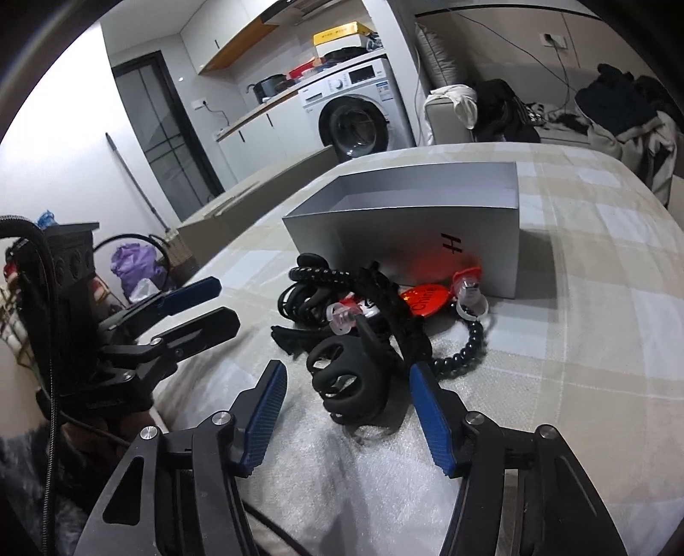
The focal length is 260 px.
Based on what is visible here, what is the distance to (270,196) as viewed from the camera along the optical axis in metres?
0.560

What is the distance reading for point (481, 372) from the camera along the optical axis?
12.4 centimetres

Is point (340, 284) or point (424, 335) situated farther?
point (340, 284)

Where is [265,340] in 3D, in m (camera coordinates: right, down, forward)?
(-0.067, 0.035, 0.202)

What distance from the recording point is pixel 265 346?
0.648 feet

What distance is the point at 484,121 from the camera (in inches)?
33.09

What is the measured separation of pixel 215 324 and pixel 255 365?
0.205ft

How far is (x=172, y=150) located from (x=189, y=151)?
171 mm

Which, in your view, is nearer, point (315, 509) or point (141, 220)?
point (315, 509)

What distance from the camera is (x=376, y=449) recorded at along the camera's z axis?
11.3cm

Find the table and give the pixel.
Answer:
(577, 341)

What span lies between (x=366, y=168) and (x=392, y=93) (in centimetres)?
96.2

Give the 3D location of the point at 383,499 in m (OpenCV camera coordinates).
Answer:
(0.015, 0.091, 0.092)

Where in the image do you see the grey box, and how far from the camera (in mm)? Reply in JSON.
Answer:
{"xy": [406, 239], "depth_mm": 165}

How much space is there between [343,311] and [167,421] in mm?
178

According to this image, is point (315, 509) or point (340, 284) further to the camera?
point (340, 284)

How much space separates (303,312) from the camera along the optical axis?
181 mm

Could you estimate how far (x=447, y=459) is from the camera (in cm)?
6.4

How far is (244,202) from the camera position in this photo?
515 millimetres
